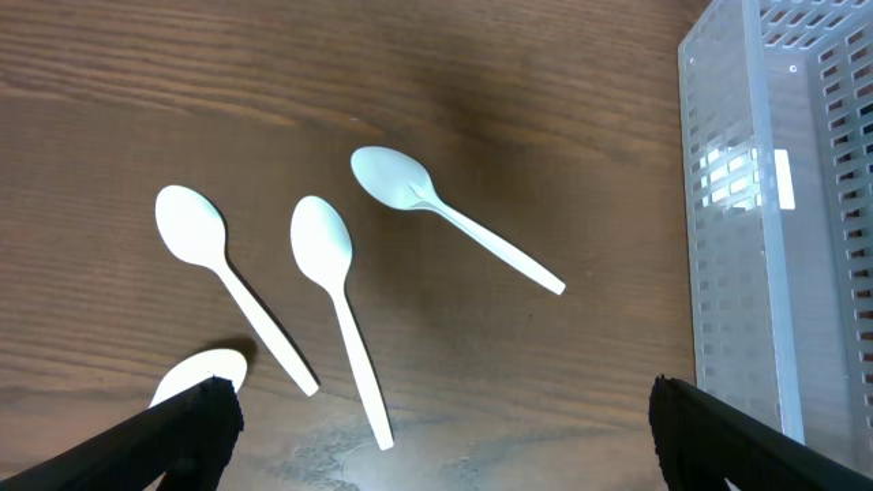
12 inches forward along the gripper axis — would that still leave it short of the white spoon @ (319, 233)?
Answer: no
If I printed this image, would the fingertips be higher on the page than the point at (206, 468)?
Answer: Yes.
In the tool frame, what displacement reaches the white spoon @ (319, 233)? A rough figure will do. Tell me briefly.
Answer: Move 3 inches left, 2 inches down and 8 inches forward.
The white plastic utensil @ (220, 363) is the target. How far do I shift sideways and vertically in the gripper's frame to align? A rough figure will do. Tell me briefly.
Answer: Shift 5 inches left and 4 inches down.
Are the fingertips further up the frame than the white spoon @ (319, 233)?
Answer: No.
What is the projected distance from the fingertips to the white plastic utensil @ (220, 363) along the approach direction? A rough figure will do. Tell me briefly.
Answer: Close to 5 inches.
